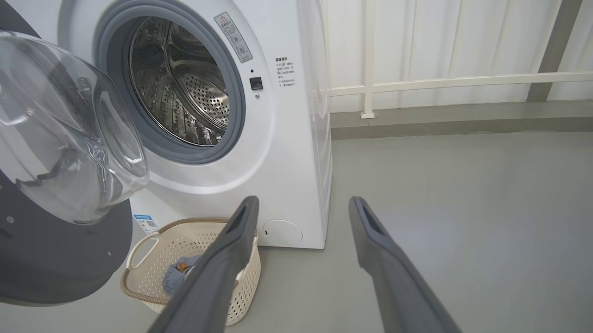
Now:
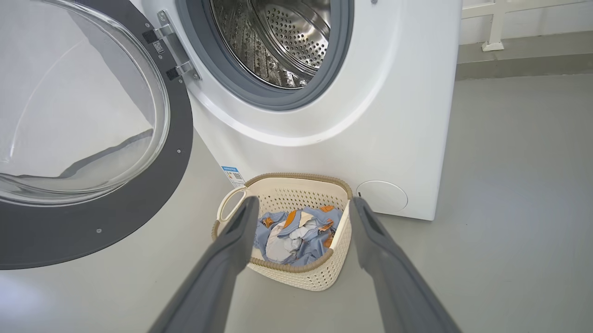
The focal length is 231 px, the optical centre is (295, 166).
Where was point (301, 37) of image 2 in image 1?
[216, 101]
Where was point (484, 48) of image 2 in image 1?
[362, 116]
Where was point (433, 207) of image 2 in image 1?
[322, 238]
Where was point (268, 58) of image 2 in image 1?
[186, 116]
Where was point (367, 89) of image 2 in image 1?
[261, 149]
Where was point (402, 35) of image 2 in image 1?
[278, 117]
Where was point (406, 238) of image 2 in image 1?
[304, 267]
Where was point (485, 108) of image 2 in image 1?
[363, 160]
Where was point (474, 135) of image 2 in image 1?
[355, 180]
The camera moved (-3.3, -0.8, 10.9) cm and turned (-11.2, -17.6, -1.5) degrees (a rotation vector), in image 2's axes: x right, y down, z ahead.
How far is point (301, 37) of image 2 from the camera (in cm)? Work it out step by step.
Match in image 1: (216, 101)
Lens distortion: small
Without the rotation = (216, 101) rotated by (11.2, 17.6, 1.5) degrees = (289, 53)
Parallax in y = 53 - 37 = 16 px
Pixels from centre = 53 - 166 = -113 px
Depth = (focal length * move down - pixels from centre * move ahead) / parallax = (231 * (-0.8) - (-113) * 10.9) / 16 = (-184.8 - (-1231.7)) / 16 = 1046.9 / 16 = 65.4 cm
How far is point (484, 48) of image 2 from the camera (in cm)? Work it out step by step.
Match in image 1: (362, 116)
Lens distortion: too large to triangulate
Estimated depth: about 84.6 cm
